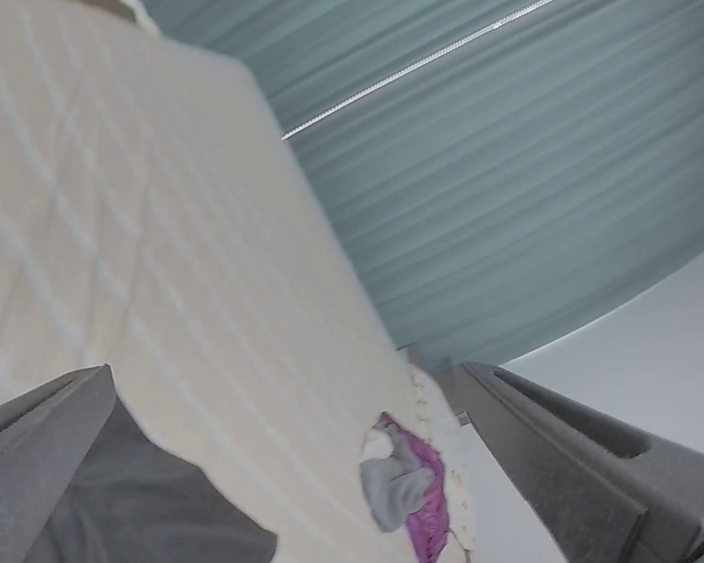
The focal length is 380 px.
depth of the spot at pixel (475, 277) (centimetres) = 195.8
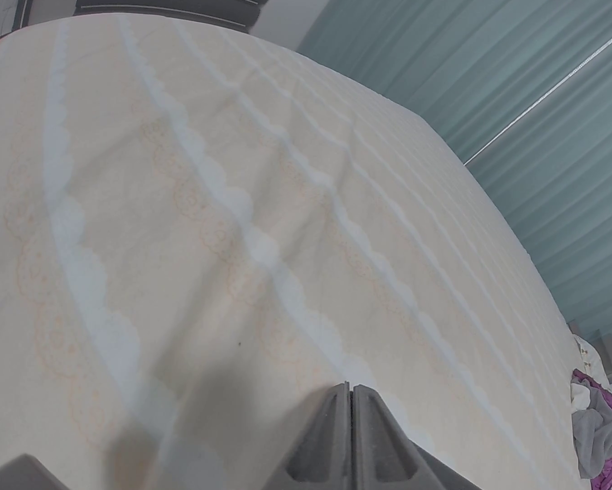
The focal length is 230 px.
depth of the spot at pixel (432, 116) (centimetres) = 124.8
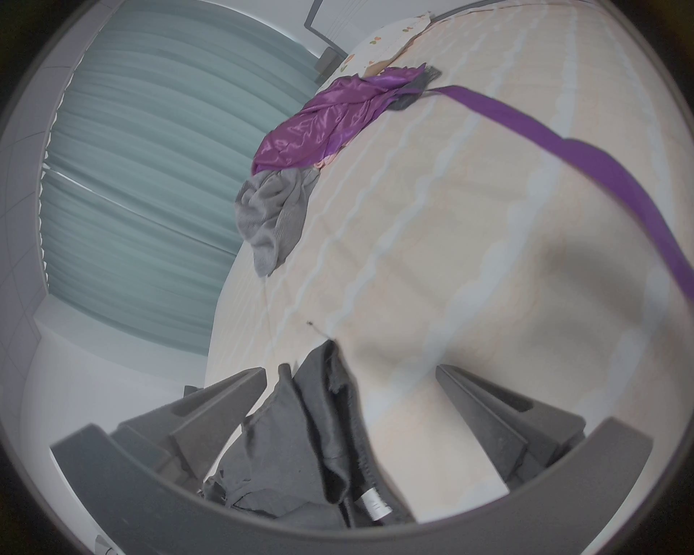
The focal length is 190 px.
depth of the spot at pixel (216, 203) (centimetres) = 122.7
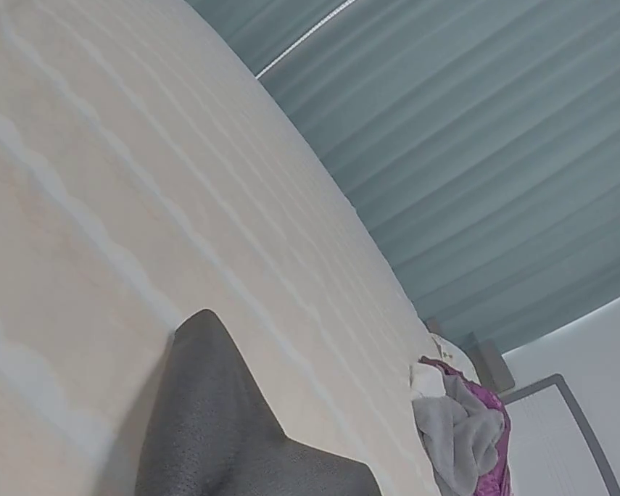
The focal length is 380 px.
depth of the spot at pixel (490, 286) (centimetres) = 181.5
